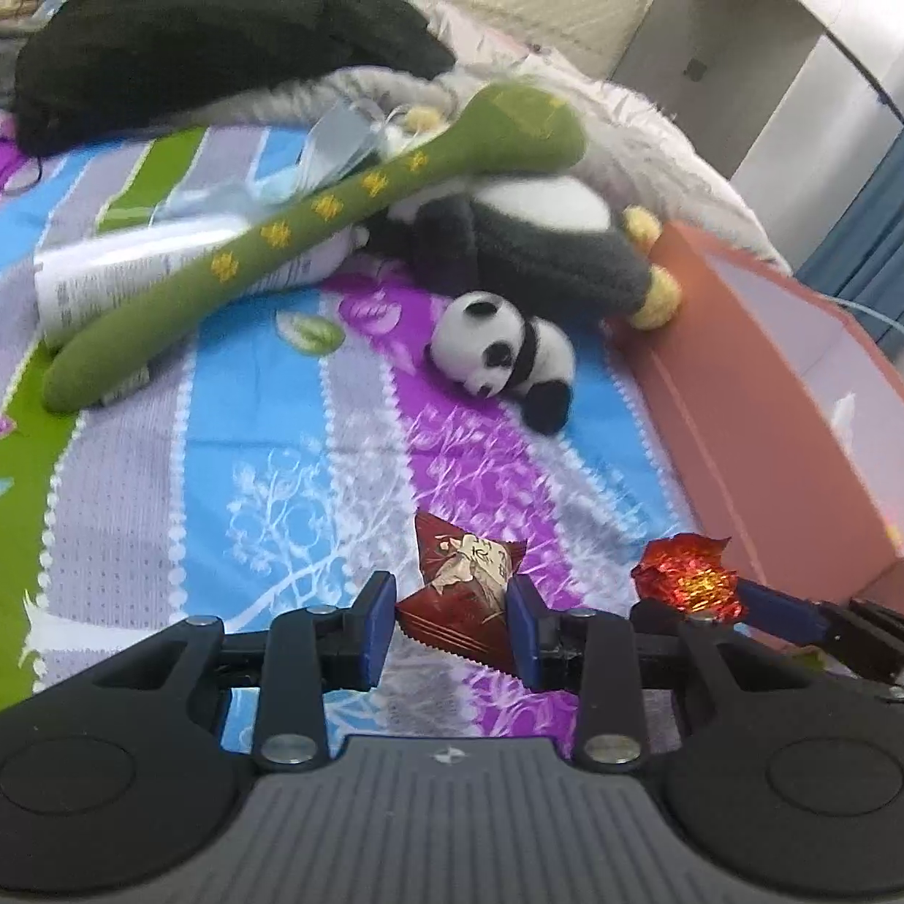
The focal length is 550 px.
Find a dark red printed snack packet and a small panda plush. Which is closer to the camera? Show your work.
Dark red printed snack packet: pixel (459, 608), depth ≈ 14.5 cm
Small panda plush: pixel (499, 351), depth ≈ 32.2 cm
Comparison: 14.5 < 32.2
Closer to the camera: dark red printed snack packet
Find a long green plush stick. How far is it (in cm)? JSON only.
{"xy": [511, 126], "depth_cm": 36.0}
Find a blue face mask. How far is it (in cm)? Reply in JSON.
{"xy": [341, 139], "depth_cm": 30.3}
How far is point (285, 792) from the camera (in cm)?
5.1
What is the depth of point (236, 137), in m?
0.45
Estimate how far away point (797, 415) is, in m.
0.28
